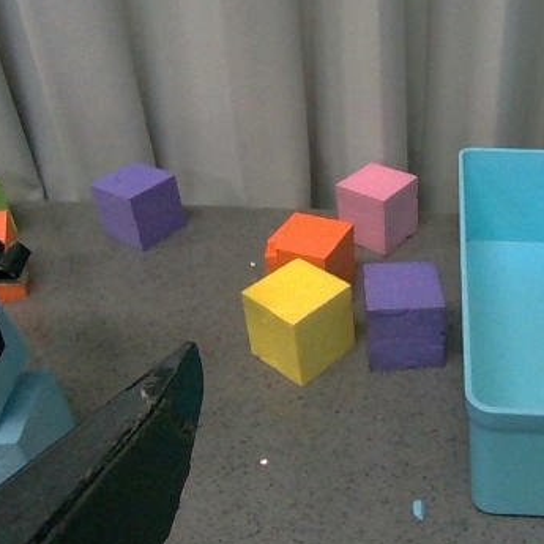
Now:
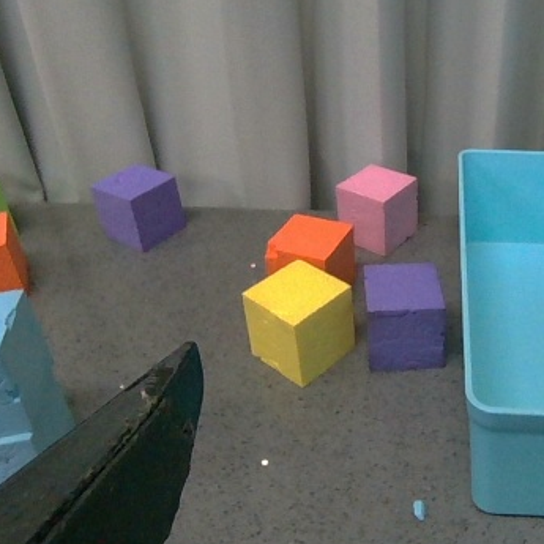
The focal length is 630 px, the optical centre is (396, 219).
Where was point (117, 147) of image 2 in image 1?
[117, 145]
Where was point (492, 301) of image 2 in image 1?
[493, 300]
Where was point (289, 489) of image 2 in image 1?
[288, 488]
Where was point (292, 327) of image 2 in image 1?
[291, 326]
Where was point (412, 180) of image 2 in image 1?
[412, 179]
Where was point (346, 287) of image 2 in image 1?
[345, 286]
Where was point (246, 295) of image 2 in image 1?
[246, 294]
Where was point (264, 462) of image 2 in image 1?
[263, 462]
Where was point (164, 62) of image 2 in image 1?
[164, 60]
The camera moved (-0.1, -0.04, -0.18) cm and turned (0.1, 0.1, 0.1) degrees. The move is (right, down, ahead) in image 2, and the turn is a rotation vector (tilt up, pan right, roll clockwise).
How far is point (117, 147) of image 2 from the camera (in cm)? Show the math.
In image 1: (117, 145)
Lens distortion: small
Without the rotation = (117, 145) rotated by (-0.1, -0.1, -0.1) degrees = (116, 147)
Disparity in x = 116 − 117 = -1 px, too small to triangulate
Estimated depth ≈ 67.8 cm
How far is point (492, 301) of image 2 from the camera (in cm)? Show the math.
In image 1: (493, 300)
Lens distortion: small
Without the rotation = (493, 300) rotated by (-0.1, -0.1, -0.1) degrees = (492, 301)
Disparity in x = 492 − 492 = 0 px, too small to triangulate
Estimated depth ≈ 55.7 cm
